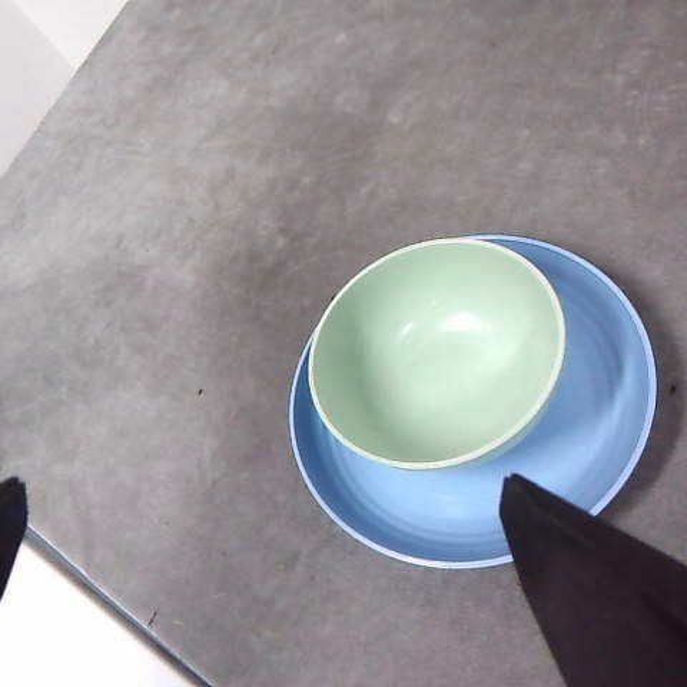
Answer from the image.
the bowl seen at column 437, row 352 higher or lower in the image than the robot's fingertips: Higher.
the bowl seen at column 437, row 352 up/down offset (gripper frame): Down: 7.8 centimeters.
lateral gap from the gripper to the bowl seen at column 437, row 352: Right: 10.7 centimeters.
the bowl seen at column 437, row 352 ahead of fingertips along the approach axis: 26.3 centimeters.
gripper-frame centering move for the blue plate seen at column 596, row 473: Right: 16.2 centimeters, down: 10.3 centimeters.
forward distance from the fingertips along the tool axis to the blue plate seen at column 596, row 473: 16.8 centimeters.
